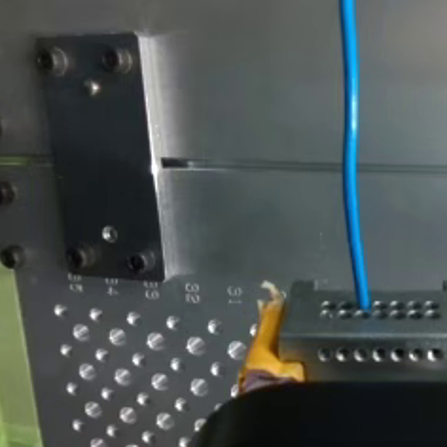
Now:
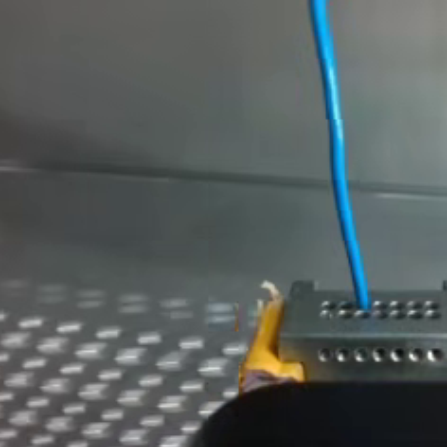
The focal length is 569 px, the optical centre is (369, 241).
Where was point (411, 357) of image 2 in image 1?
moved
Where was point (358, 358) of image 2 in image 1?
moved
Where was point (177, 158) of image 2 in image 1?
[436, 149]
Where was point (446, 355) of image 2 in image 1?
moved
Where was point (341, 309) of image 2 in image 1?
on the gripper
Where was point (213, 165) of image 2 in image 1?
out of view
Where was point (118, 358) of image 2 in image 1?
hidden
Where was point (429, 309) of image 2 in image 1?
on the gripper
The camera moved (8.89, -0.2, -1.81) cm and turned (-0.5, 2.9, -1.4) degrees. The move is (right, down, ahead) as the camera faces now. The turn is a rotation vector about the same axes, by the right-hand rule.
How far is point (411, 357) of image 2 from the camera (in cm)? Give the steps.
Match in image 1: it moved, so can't triangulate
Depth ≈ 11.1 cm
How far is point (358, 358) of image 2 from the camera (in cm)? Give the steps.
Match in image 1: it moved, so can't triangulate
Depth ≈ 11.2 cm
